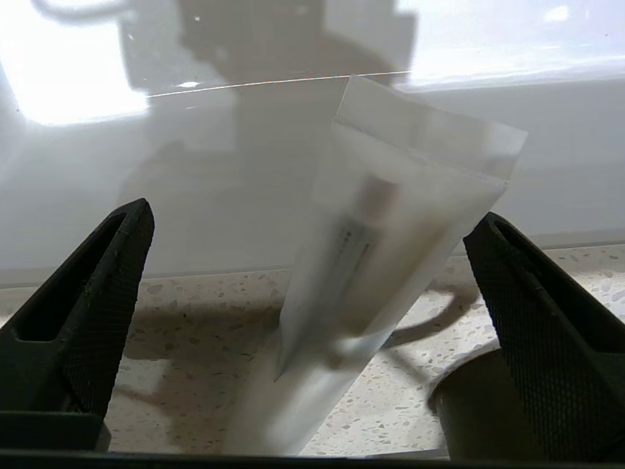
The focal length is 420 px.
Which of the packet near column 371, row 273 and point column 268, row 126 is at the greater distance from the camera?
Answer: Point column 268, row 126 is further away.
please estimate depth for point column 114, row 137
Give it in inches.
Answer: The depth is 7.4 in.
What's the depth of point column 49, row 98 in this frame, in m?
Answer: It's 0.193 m away.
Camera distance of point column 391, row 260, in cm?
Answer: I'd estimate 10.3 cm.
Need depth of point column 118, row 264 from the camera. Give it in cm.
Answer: Depth: 8.7 cm.
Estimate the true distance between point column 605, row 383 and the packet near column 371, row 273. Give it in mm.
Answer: The distance is about 49 mm.
